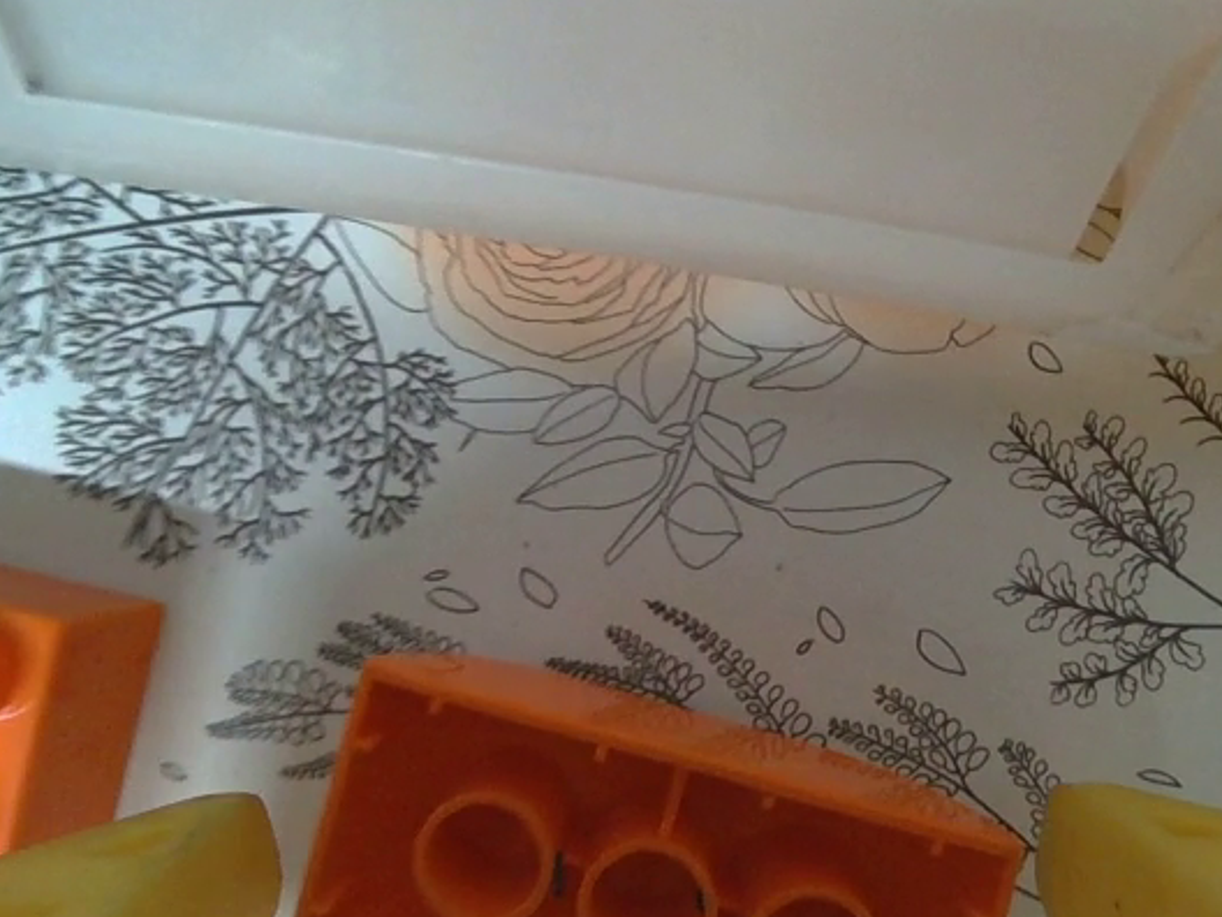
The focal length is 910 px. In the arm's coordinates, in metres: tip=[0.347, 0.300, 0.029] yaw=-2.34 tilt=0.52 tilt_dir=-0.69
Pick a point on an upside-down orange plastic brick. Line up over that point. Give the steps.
Upside-down orange plastic brick: at (653, 871)
Going straight down, the gripper lands at: (659, 832)
Offset right in the image ≈ -0.001 m
Offset up in the image ≈ -0.004 m
Image right, in the arm's axes = (cos(yaw), sin(yaw)) = (cos(-2.34), sin(-2.34)) = (-0.696, -0.718)
Image up, in the arm's axes = (-sin(yaw), cos(yaw)) = (0.718, -0.696)
Move = offset right · image right + offset up · image up = -0.001 · (-0.696, -0.718) + (-0.004) · (0.718, -0.696) = (-0.002, 0.004) m
Target = tip + move = (0.347, 0.300) + (-0.002, 0.004) = (0.345, 0.304) m
Length of the move = √((-0.002)² + 0.004²) = 0.004 m
Lined up already (within 0.02 m)? 0.004 < 0.02, so yes
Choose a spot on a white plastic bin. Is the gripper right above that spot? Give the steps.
White plastic bin: at (595, 96)
Going straight down, the gripper lands at: (659, 832)
Offset right in the image ≈ -0.003 m
Offset up in the image ≈ 0.065 m
Image right, in the arm's axes = (cos(yaw), sin(yaw)) = (cos(-2.34), sin(-2.34)) = (-0.696, -0.718)
Image up, in the arm's axes = (-sin(yaw), cos(yaw)) = (0.718, -0.696)
Move = offset right · image right + offset up · image up = -0.003 · (-0.696, -0.718) + 0.065 · (0.718, -0.696) = (0.049, -0.043) m
Target = tip + move = (0.347, 0.300) + (0.049, -0.043) = (0.396, 0.257) m
Length of the move = √(0.049² + (-0.043)²) = 0.065 m
Lined up (within 0.02 m)? 0.065 ≥ 0.02, so no
